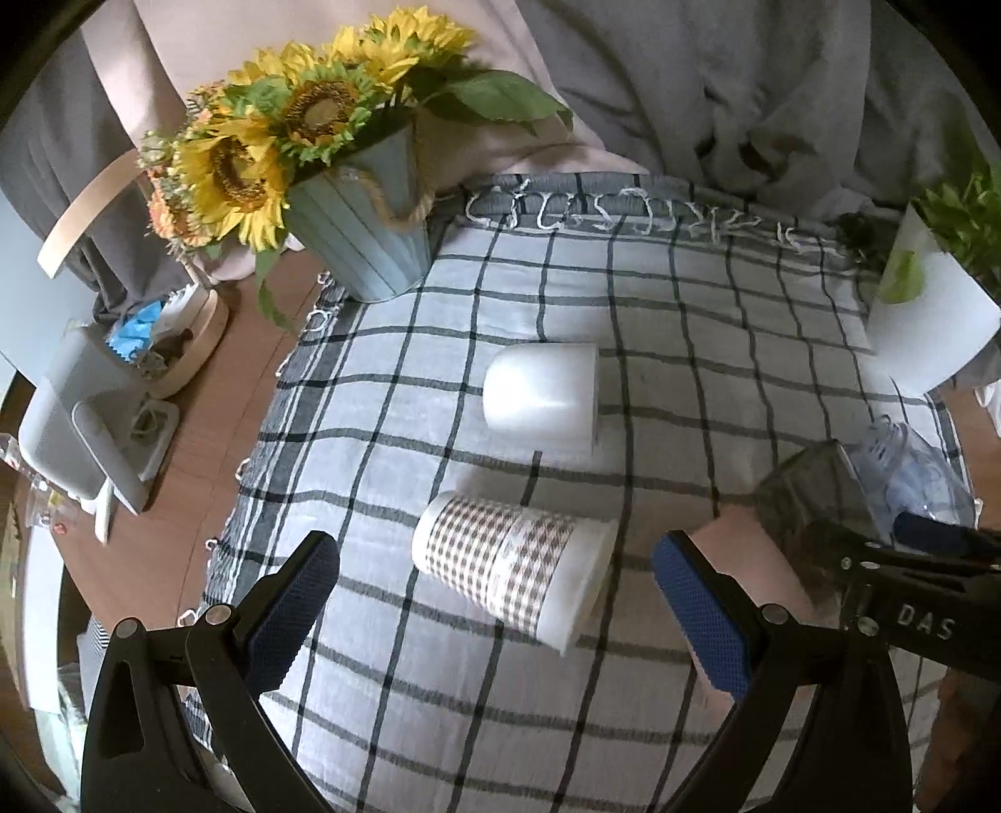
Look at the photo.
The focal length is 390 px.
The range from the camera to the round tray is 374mm.
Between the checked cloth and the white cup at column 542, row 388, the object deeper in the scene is the checked cloth.
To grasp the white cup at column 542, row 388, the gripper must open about 66mm.
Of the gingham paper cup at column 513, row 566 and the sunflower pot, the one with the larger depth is the sunflower pot.
